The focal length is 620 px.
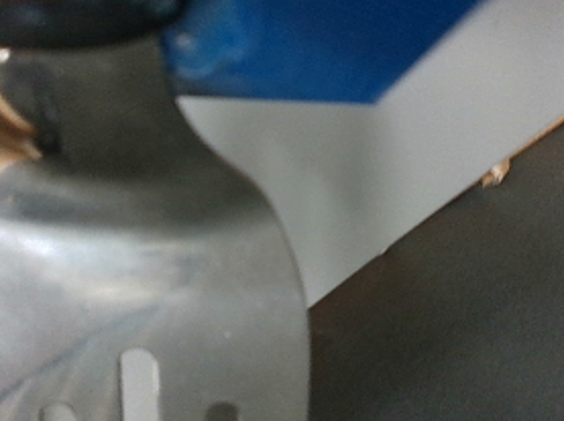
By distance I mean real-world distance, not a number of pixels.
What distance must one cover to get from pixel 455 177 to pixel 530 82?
0.028 metres

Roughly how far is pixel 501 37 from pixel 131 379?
126 mm

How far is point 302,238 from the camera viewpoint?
6.13 inches

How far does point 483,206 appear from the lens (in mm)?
409

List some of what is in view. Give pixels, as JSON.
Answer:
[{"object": "flat metal spatula", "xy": [139, 267]}]

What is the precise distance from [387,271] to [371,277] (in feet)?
0.042

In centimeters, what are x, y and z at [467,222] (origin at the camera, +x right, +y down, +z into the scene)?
(12.0, 0.8, 40.7)

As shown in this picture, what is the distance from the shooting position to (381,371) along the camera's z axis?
35.5 cm

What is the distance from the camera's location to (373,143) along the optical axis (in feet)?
0.481

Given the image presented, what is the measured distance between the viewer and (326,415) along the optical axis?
1.161 feet

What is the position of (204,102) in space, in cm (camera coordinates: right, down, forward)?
(-1.7, -2.4, 13.5)

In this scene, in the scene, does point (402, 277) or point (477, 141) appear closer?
point (477, 141)

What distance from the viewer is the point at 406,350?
0.356m

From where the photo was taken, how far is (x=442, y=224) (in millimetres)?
421

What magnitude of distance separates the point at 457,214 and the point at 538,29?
29.1 centimetres

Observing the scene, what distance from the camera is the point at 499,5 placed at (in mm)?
136

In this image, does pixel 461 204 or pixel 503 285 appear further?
pixel 461 204

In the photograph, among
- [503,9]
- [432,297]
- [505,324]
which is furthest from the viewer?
[432,297]
